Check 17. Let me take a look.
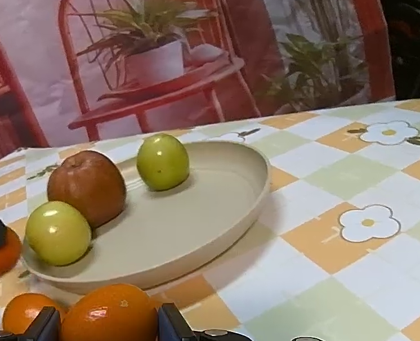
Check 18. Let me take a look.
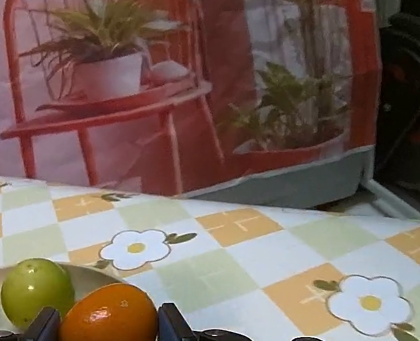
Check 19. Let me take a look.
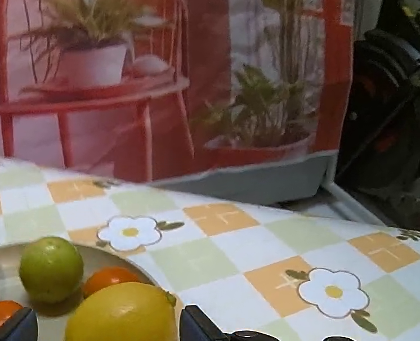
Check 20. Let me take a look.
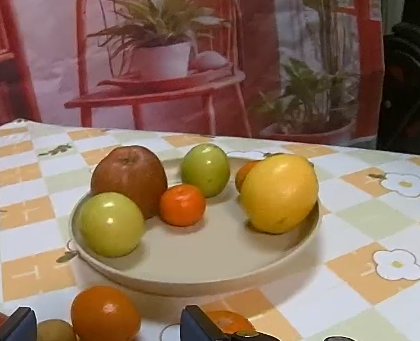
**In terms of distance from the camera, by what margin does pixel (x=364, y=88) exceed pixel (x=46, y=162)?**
about 744 millimeters

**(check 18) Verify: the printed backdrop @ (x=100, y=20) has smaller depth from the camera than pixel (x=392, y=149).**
yes

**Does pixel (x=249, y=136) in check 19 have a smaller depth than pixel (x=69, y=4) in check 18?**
no

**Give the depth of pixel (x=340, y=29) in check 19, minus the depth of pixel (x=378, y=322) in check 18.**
852 millimeters

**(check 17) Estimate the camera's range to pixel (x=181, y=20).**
about 972 millimeters

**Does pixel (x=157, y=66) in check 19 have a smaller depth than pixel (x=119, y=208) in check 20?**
no

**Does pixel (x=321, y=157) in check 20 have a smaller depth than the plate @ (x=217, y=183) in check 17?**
no

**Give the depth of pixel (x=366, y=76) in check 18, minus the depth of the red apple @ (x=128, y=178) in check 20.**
745 millimeters

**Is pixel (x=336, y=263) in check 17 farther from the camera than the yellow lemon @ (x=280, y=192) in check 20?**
no

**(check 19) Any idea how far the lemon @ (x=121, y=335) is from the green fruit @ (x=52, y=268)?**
about 88 millimeters

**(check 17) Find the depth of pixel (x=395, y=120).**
about 377 millimeters

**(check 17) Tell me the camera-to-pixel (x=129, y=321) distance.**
about 123 millimeters

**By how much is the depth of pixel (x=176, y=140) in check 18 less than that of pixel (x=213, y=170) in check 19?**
159 millimeters

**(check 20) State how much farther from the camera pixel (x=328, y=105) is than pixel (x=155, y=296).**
about 957 millimeters

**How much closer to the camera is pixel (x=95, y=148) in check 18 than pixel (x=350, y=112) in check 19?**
392 millimeters

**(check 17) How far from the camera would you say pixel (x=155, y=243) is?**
about 288 millimeters

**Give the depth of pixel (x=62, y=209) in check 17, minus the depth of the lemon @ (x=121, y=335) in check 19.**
93 millimeters

